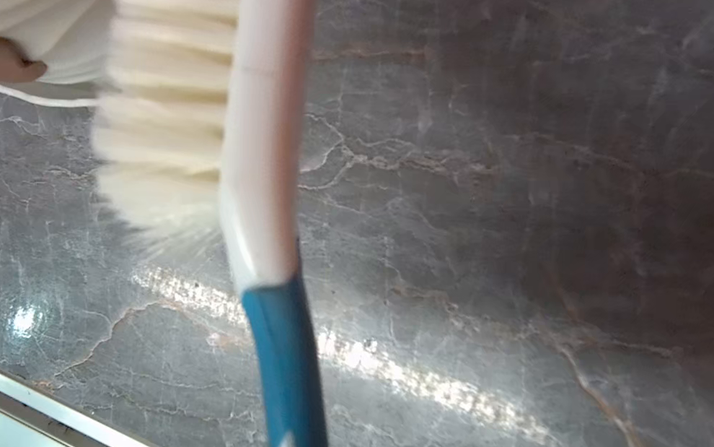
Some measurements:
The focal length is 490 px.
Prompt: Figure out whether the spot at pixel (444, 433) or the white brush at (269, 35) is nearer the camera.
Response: Of the two, the white brush at (269, 35) and the spot at pixel (444, 433), the one nearest the camera is the white brush at (269, 35).

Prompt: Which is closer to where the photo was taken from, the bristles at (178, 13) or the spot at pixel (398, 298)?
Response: Looking at the bristles at (178, 13) and the spot at pixel (398, 298), the camera sits closer to the bristles at (178, 13).

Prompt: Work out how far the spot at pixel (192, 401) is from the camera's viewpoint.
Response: The z-distance from the camera to the spot at pixel (192, 401) is 20.8 cm.

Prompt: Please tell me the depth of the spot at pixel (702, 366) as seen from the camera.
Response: The spot at pixel (702, 366) sits 17.9 cm from the camera.

